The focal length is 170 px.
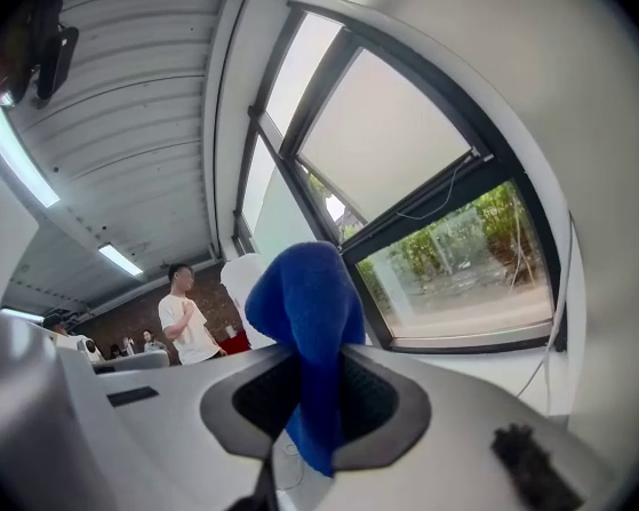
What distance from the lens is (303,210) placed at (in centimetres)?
108.0

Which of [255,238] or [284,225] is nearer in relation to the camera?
[284,225]

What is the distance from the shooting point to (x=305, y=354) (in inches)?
3.42

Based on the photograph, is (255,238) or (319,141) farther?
(255,238)

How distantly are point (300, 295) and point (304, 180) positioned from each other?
1105mm

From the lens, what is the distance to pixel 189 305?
3.914 feet

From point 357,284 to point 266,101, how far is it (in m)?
1.627

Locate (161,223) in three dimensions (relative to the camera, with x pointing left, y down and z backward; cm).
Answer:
(247.2, -50.4, -213.4)

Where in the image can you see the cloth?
[309,296]

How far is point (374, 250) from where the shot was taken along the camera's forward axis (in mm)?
813

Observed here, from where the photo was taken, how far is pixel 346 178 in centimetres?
101.8

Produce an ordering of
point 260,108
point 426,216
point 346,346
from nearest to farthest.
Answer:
point 346,346 < point 426,216 < point 260,108

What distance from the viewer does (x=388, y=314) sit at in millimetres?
1044

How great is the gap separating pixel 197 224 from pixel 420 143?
10.968 feet

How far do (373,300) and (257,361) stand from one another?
1.055 m

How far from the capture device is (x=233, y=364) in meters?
0.068

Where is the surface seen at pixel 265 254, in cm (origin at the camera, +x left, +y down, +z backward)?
(74.4, -1.6, -232.9)

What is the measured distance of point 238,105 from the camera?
1124 mm
